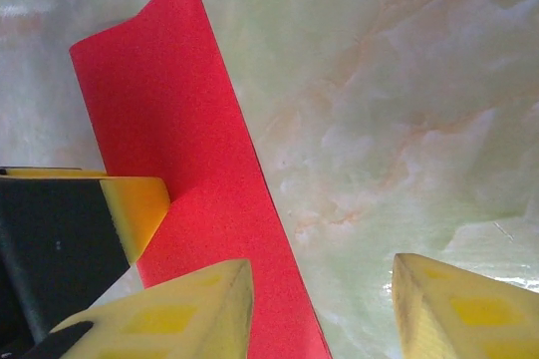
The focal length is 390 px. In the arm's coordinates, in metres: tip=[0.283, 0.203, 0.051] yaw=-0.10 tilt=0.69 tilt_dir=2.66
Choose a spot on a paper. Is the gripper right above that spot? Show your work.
Paper: pixel (163, 103)
Spot straight below the gripper: (396, 216)
Gap right in the image: about -0.121 m
Gap up in the image: about 0.029 m
Image right, in the arm's axes = (cos(yaw), sin(yaw)) = (cos(-0.10), sin(-0.10)) = (0.995, -0.100)
Image up, in the arm's axes = (-sin(yaw), cos(yaw)) = (0.100, 0.995)
Move = gap right * image right + gap up * image up = -0.121 * (0.995, -0.100) + 0.029 * (0.100, 0.995) = (-0.117, 0.041) m
Goal = tip + move = (0.283, 0.203) + (-0.117, 0.041) = (0.166, 0.244) m
Distance to move = sqrt((-0.117)^2 + 0.041^2) = 0.124 m
Lined up (within 0.02 m)? 0.124 >= 0.02, so no
